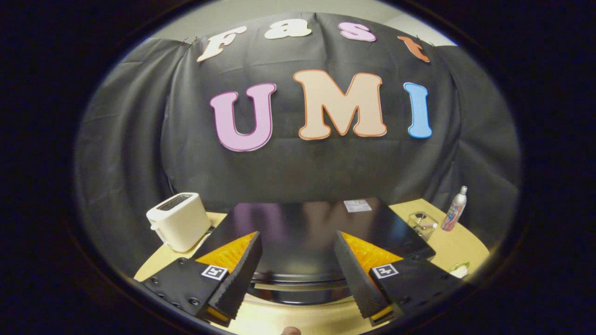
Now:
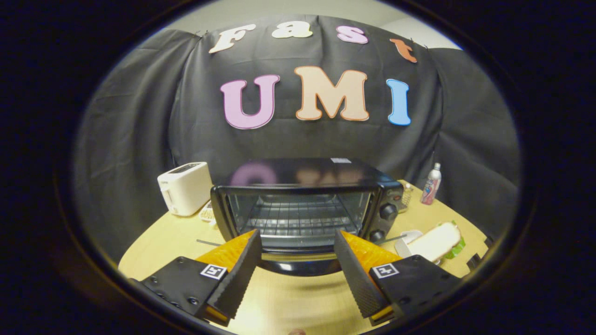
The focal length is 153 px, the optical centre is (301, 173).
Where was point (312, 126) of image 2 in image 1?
[319, 146]
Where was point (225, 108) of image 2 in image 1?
[216, 126]
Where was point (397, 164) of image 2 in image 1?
[417, 184]
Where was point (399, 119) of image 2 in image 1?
[420, 131]
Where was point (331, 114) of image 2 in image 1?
[342, 131]
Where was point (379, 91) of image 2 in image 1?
[397, 98]
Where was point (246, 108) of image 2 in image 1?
[240, 125]
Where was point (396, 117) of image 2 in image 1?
[417, 129]
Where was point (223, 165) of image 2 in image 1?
[221, 192]
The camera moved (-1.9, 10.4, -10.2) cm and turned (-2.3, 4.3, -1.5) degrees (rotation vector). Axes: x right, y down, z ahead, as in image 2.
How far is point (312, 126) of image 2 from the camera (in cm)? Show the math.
Same point in image 1: (319, 146)
Lens distortion: too large to triangulate
Depth ~ 65.4 cm
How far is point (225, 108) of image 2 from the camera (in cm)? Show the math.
Same point in image 1: (216, 126)
Lens distortion: too large to triangulate
Depth ~ 59.5 cm
